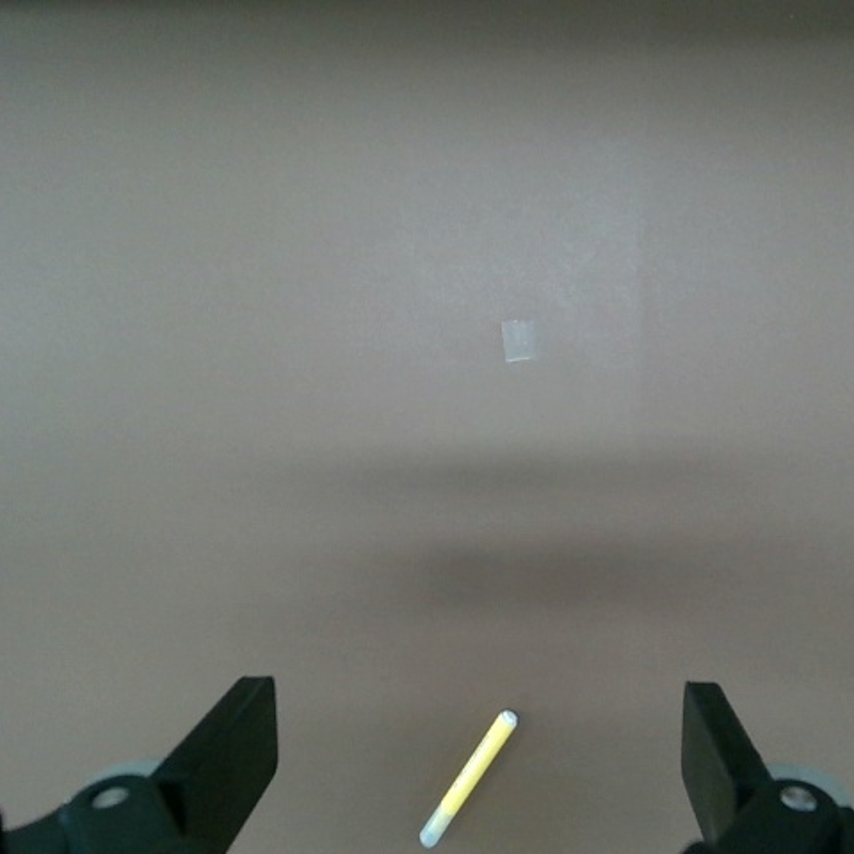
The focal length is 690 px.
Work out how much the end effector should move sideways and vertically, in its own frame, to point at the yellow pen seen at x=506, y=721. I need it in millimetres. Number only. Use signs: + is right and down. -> -5, 200
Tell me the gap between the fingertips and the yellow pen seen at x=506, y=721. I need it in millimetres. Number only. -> 421
